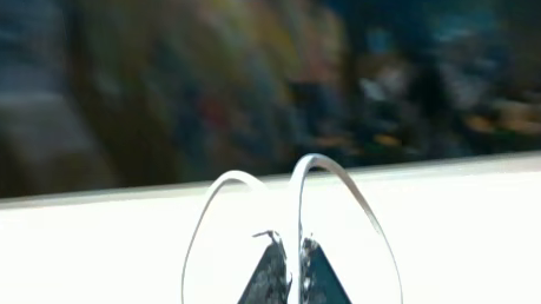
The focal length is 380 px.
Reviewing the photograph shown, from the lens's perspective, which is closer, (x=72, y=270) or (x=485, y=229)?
(x=485, y=229)

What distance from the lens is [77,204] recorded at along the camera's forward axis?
0.709 meters

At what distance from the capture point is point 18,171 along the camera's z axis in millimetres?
916

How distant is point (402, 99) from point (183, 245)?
41.2 cm

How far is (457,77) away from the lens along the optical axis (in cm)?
51.8

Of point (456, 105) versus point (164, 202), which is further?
point (164, 202)

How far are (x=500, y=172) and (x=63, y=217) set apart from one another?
0.721 metres

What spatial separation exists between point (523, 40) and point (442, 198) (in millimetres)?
234

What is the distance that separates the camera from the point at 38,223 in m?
0.754

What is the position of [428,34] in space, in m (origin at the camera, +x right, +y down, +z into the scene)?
(0.223, -0.166, 0.524)

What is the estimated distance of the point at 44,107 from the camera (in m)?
0.917

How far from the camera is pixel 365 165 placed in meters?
0.593

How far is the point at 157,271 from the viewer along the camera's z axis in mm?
659

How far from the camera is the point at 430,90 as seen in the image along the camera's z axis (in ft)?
1.757

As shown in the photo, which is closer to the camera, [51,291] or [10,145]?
[51,291]

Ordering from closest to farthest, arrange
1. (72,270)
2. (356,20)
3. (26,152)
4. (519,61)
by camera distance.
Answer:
(519,61) < (356,20) < (72,270) < (26,152)

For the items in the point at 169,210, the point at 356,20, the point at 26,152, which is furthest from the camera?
the point at 26,152

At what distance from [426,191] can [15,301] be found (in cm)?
85.1

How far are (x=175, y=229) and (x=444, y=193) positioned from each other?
40.9 cm

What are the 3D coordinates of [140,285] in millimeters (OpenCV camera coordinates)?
(-224, 232, 680)

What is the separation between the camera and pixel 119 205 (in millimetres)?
666

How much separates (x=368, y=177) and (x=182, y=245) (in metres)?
0.320

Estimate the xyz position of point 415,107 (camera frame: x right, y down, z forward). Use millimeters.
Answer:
(212, -65, 548)
